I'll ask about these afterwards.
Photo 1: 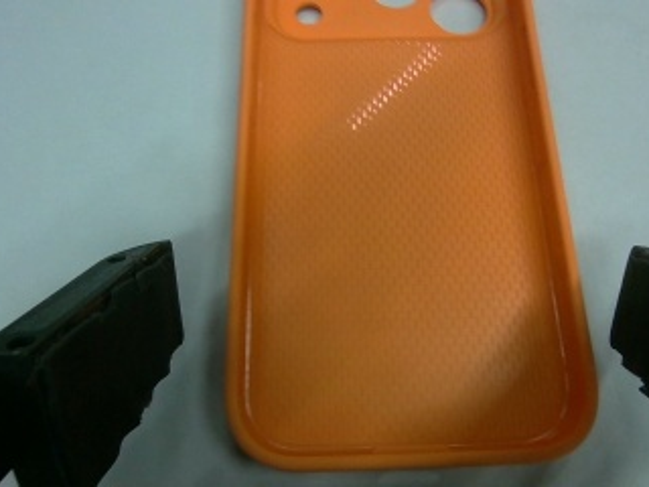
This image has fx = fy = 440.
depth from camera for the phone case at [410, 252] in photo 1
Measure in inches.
Around 4 inches
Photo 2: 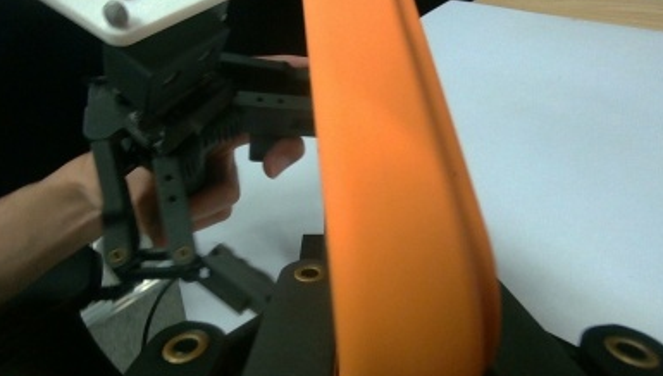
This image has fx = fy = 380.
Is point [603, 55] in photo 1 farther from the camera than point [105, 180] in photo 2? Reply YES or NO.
NO
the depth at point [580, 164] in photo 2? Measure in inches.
Around 11 inches
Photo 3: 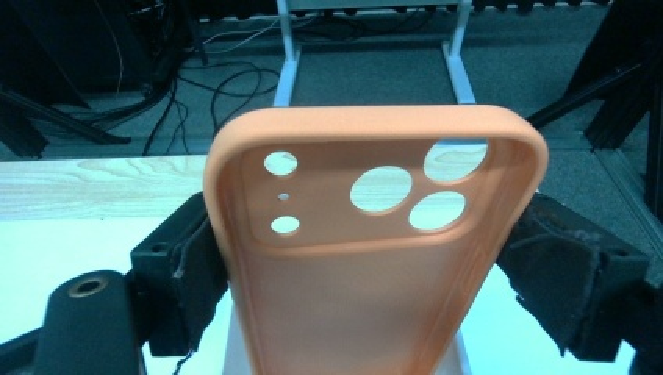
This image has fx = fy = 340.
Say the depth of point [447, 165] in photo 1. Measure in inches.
Around 4 inches
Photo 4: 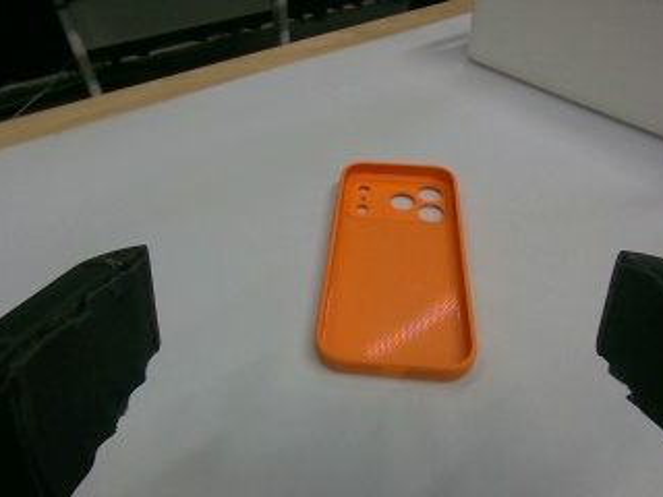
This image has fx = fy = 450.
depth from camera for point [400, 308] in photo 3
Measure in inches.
Around 4 inches
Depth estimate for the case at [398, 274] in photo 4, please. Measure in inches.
Around 10 inches
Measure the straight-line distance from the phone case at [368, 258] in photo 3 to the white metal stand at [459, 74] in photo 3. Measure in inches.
Around 61 inches
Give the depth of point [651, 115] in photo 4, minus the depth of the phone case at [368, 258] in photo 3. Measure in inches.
10 inches
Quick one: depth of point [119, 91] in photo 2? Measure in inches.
Around 6 inches
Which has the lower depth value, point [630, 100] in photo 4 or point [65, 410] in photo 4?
Point [65, 410] in photo 4
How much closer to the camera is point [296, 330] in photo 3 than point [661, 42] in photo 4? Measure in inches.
8 inches
